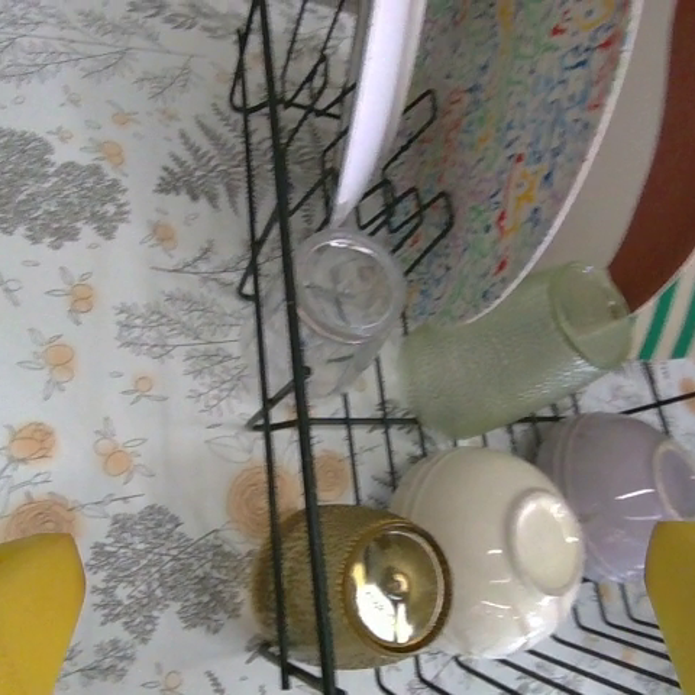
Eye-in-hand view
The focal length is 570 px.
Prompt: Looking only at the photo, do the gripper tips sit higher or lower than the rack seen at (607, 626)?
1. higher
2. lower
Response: 1.

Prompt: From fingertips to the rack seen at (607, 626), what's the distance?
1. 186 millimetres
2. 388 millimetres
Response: 2.

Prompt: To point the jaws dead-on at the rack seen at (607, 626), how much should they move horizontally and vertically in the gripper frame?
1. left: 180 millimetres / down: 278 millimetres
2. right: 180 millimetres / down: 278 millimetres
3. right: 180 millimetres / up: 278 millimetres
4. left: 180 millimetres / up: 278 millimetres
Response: 2.

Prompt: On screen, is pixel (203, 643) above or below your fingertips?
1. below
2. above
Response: 1.

